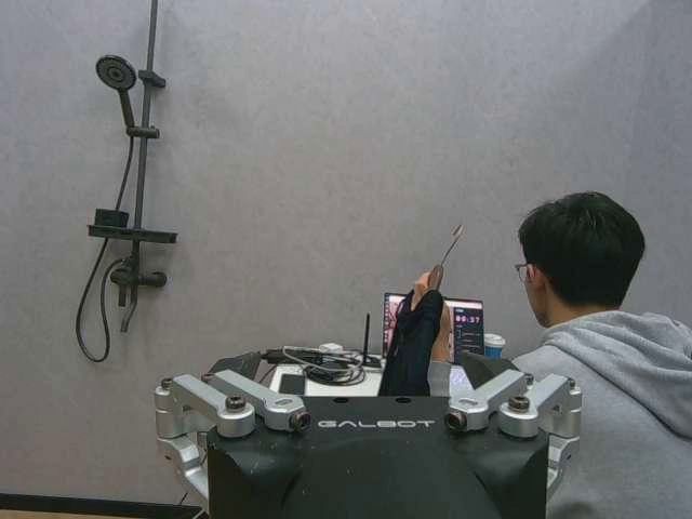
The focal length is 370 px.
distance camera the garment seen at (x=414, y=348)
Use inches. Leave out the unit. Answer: 28.7
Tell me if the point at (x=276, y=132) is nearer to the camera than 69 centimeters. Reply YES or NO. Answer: NO.
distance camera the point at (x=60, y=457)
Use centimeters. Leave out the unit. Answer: 144.9
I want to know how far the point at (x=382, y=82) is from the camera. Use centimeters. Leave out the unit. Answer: 144.9
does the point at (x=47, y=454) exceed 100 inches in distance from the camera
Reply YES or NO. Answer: NO.
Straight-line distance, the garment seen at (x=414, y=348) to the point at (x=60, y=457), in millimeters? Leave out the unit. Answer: 1572
